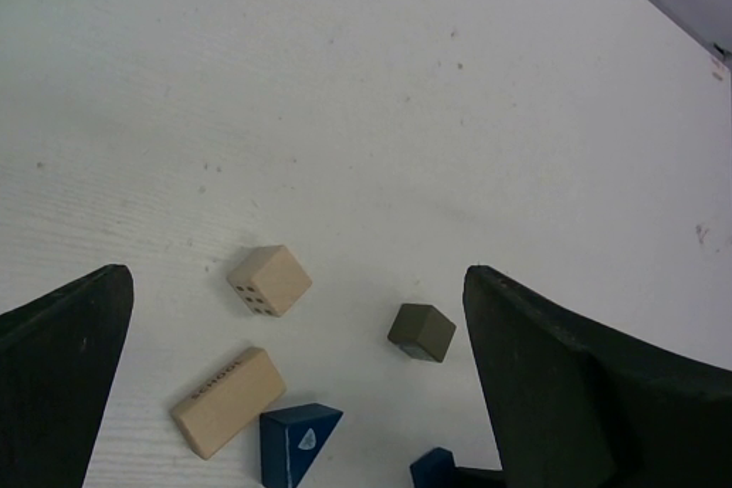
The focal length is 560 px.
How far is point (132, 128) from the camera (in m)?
0.298
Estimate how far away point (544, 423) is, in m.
0.099
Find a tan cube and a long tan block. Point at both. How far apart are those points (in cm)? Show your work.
Tan cube: pixel (271, 280), depth ~ 30.4 cm
Long tan block: pixel (246, 386), depth ~ 30.5 cm
Offset across the image ~ 6.1 cm
Depth offset = 30.5 - 30.4 = 0.1 cm
Straight-line distance = sqrt(offset across the image**2 + depth offset**2) = sqrt(6.1**2 + 0.1**2) = 6.1 cm
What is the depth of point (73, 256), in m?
0.276
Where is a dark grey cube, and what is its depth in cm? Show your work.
Position in the image: (422, 329)
Edges: (394, 319), (449, 344)
Apparent span = sqrt((449 - 394)**2 + (344 - 319)**2) = 60 px
Physical span ~ 4.0 cm
Distance from the camera = focal length * physical span / apparent span = 560 * 4.0 / 60 = 37.3 cm
